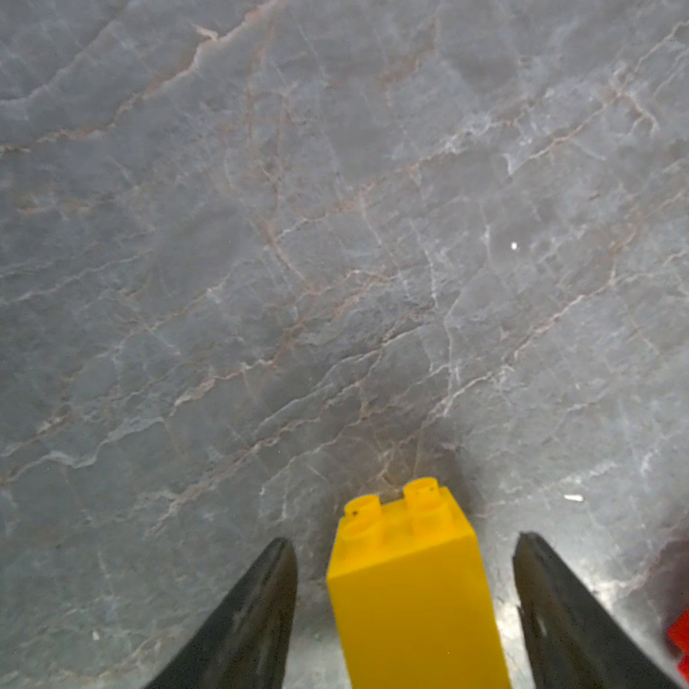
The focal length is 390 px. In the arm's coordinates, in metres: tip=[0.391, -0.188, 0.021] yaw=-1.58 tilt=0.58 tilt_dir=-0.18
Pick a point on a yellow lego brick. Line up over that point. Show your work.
Yellow lego brick: at (408, 584)
Spot straight below the gripper: (402, 565)
Offset right in the picture ≈ 0.000 m
Offset up in the picture ≈ 0.003 m
Picture right, in the arm's axes = (cos(yaw), sin(yaw)) = (cos(-1.58), sin(-1.58)) = (-0.009, -1.000)
Picture up, in the arm's axes = (-sin(yaw), cos(yaw)) = (1.000, -0.009)
Move = offset right · picture right + offset up · picture up = 0.000 · (-0.009, -1.000) + 0.003 · (1.000, -0.009) = (0.003, 0.000) m
Goal = tip + move = (0.391, -0.188) + (0.003, 0.000) = (0.394, -0.188) m
Length of the move = √(0.003² + 0.000²) = 0.003 m
Lined up already (within 0.02 m)? 0.003 < 0.02, so yes
